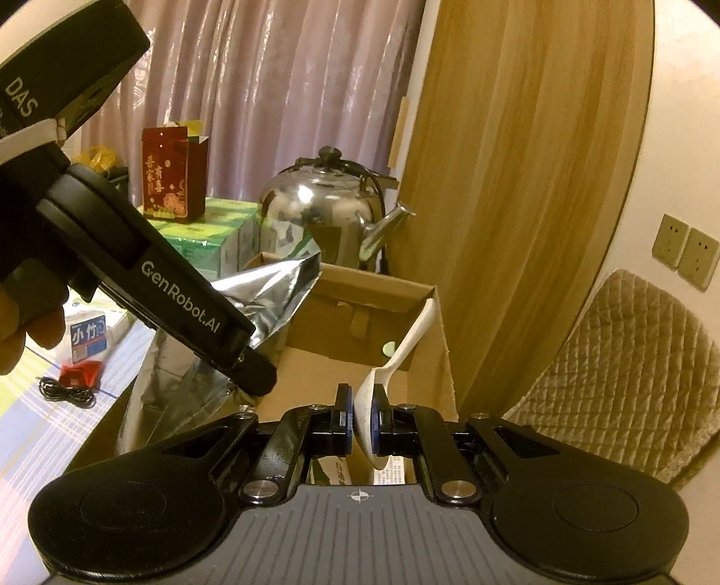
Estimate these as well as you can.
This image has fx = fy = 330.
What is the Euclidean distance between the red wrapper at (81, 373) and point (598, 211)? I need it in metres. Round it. 0.93 m.
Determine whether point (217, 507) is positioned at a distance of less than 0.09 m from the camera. Yes.
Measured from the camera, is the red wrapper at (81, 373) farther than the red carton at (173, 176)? No.
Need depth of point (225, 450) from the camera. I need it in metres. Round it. 0.07 m.
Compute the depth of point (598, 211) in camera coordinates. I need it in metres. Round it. 0.57 m.
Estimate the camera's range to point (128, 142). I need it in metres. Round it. 1.29 m.
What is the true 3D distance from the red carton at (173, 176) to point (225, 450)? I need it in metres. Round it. 0.54 m.
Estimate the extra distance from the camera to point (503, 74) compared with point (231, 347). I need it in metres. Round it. 0.34 m.
